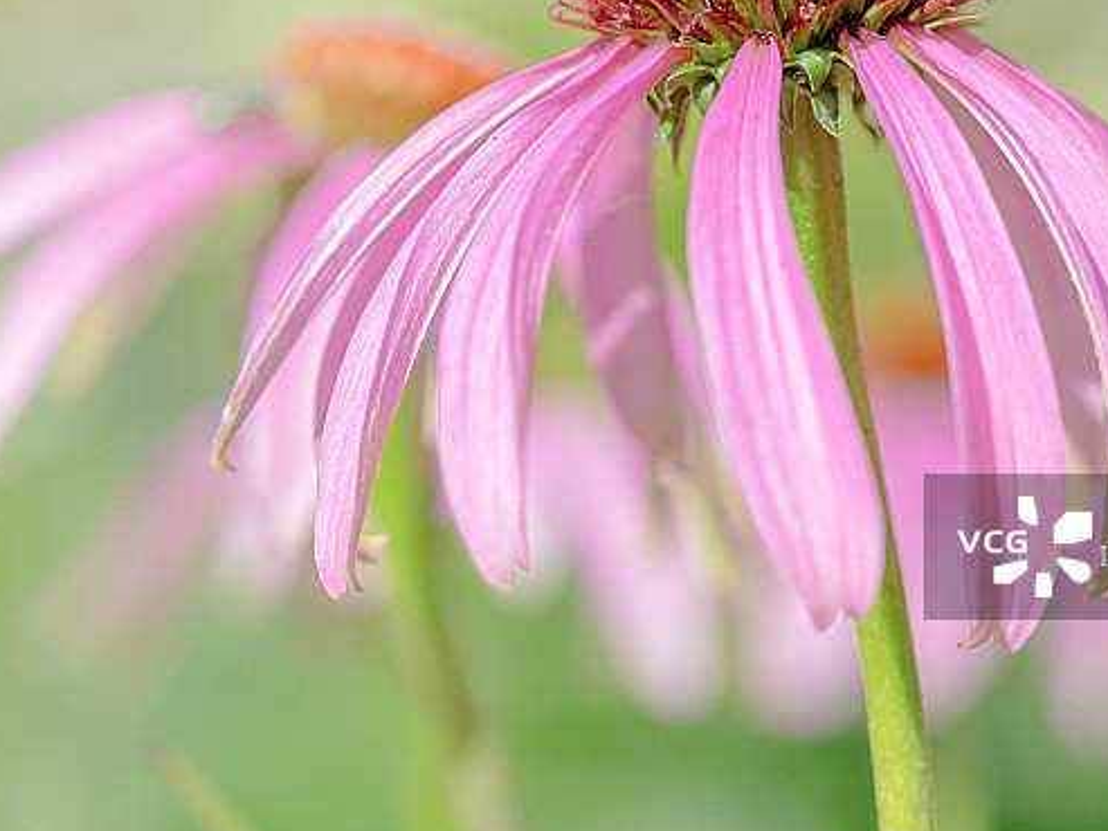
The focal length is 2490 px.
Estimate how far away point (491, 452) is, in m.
0.164
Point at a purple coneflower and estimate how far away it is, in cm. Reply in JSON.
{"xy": [763, 57], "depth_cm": 18.6}
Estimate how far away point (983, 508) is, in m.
0.159
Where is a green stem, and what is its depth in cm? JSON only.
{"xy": [891, 600], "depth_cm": 17.0}
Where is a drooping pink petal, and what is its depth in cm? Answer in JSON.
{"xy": [969, 297], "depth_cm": 16.4}
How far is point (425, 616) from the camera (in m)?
0.250
